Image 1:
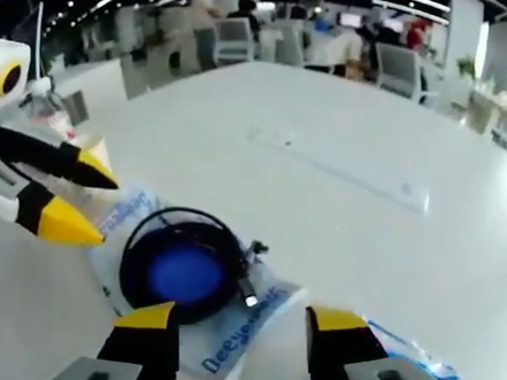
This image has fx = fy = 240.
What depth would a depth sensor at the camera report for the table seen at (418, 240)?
23.7 centimetres.
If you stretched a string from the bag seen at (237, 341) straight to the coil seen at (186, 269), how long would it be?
8.1 centimetres.
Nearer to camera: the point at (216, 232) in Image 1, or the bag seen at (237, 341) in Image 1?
The bag seen at (237, 341) in Image 1.
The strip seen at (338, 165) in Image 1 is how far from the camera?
34.8 centimetres.
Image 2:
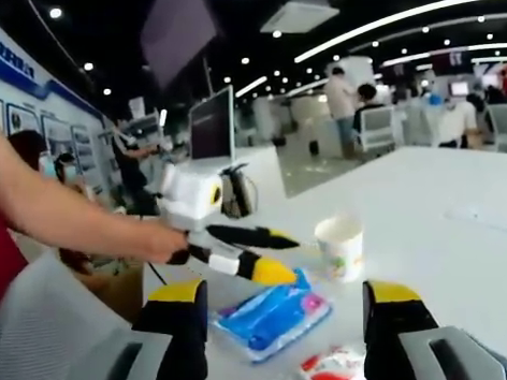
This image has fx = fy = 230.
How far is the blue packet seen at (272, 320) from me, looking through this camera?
25.7 centimetres.
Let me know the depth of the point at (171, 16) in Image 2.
63.1 centimetres.
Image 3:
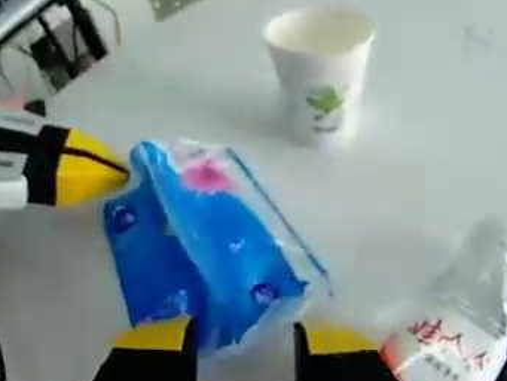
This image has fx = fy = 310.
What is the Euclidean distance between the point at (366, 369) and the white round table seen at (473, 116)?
23.7 centimetres.
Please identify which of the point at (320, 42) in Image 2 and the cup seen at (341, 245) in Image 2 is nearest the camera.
The cup seen at (341, 245) in Image 2.
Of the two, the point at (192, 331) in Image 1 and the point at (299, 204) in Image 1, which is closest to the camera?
The point at (192, 331) in Image 1.
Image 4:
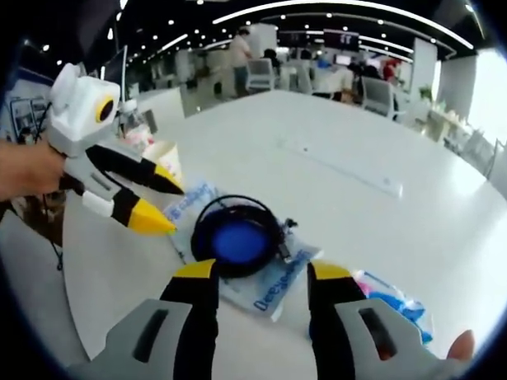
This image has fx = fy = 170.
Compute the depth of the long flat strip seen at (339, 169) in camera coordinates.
32.6 centimetres.
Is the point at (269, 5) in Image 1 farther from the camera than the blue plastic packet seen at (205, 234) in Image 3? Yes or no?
Yes.
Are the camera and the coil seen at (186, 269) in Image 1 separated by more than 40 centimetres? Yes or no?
No.
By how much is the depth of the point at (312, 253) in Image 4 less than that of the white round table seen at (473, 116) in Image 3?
3.1 centimetres.
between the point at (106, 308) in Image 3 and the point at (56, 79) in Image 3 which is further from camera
The point at (56, 79) in Image 3.
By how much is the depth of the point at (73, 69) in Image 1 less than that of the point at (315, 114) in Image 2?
283.8 centimetres.
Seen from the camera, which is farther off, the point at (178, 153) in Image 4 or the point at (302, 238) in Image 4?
The point at (178, 153) in Image 4.
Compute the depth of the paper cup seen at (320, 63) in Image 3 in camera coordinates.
16.6 centimetres.
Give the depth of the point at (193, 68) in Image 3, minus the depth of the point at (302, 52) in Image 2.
-399.1 centimetres.
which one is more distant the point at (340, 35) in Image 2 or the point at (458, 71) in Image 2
The point at (340, 35) in Image 2.
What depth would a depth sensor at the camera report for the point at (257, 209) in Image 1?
27.6 centimetres.
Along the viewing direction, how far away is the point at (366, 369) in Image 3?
7.4 centimetres.
